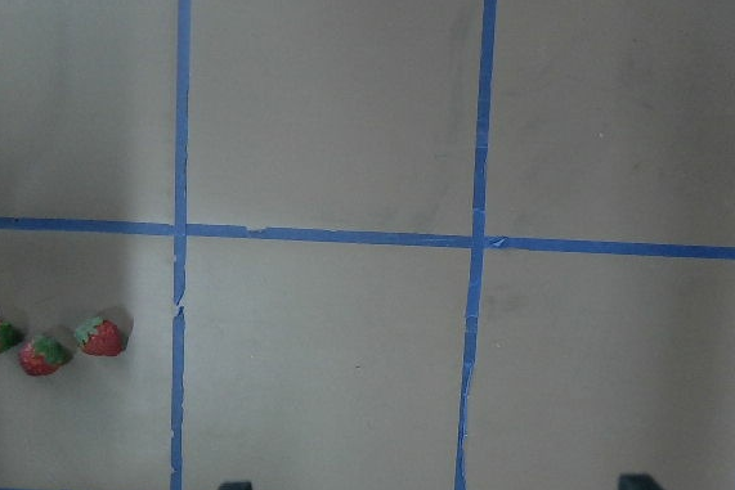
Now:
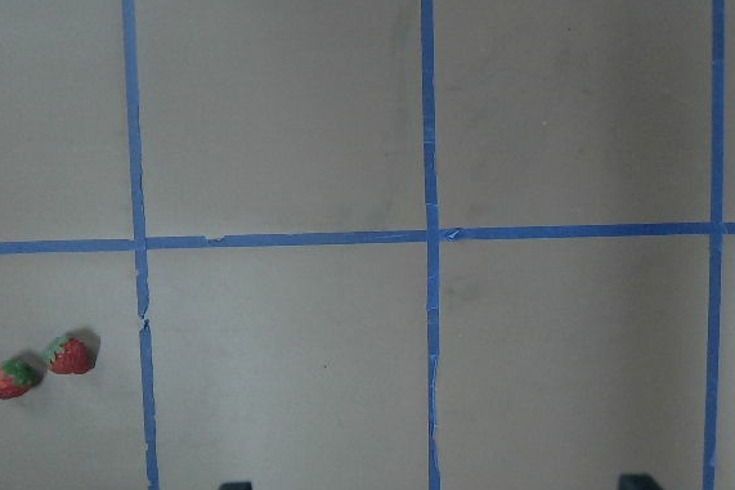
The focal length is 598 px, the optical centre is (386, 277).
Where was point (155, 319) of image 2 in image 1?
[189, 306]
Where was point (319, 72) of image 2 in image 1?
[375, 68]
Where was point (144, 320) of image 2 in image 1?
[179, 307]
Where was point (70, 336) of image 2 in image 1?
[104, 318]
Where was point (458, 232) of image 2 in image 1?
[504, 240]
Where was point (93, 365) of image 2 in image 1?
[124, 349]
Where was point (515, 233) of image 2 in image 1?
[562, 245]
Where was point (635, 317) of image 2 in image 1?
[677, 339]
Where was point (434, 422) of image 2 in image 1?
[464, 431]
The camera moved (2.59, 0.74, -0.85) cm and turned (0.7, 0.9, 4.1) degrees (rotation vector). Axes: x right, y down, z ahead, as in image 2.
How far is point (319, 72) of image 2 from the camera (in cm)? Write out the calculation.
Same point in image 1: (375, 68)
Lens distortion: small
Without the rotation = (375, 68) rotated by (-0.7, -0.9, -4.1) degrees = (351, 78)
Shift in x = 351 - 319 = 32 px
Pixels from centre = 351 - 386 = -35 px
Depth = (focal length · move right - pixels from centre · move ahead) / shift = (598 · 2.59 - (-35) · (-0.85)) / 32 = (1548.82 - 29.75) / 32 = 1519.07 / 32 = 47.5 cm
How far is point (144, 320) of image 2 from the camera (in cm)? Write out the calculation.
Same point in image 1: (179, 307)
Lens distortion: small
Without the rotation = (179, 307) rotated by (-0.7, -0.9, -4.1) degrees = (171, 330)
Shift in x = 171 - 144 = 27 px
Pixels from centre = 171 - 386 = -215 px
Depth = (focal length · move right - pixels from centre · move ahead) / shift = (598 · 2.59 - (-215) · (-0.85)) / 27 = (1548.82 - 182.75) / 27 = 1366.07 / 27 = 50.6 cm
